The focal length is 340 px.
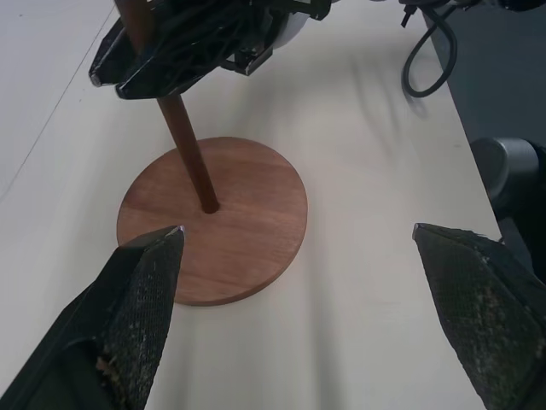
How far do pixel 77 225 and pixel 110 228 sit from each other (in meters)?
0.028

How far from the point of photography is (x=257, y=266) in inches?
8.72

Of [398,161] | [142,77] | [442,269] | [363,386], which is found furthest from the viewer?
[398,161]

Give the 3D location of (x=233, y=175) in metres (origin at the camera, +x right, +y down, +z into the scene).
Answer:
(-0.031, -0.024, 0.262)

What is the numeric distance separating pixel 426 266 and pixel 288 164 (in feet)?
0.589

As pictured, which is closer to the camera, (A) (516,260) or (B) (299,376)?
(A) (516,260)

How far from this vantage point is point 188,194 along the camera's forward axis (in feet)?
0.838

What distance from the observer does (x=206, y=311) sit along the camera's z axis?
21.7 cm

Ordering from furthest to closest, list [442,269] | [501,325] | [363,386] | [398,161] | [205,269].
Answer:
1. [398,161]
2. [205,269]
3. [363,386]
4. [442,269]
5. [501,325]

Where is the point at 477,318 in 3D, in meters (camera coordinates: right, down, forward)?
(0.044, 0.024, 0.072)

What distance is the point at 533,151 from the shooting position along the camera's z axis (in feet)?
1.318

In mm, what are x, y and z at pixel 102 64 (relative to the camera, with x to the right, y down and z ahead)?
(-61, -51, 119)

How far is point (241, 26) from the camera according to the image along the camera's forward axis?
143mm

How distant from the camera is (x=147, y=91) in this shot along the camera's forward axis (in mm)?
125

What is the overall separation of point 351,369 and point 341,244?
0.080 meters

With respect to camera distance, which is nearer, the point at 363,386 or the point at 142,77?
the point at 142,77

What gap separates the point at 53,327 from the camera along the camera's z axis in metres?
0.060

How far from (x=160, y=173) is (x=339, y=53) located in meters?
0.221

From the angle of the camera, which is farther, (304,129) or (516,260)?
(304,129)

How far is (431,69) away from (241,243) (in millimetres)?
256

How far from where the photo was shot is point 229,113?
310 millimetres

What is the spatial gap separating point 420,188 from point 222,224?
153mm

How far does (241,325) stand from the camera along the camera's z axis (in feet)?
0.695
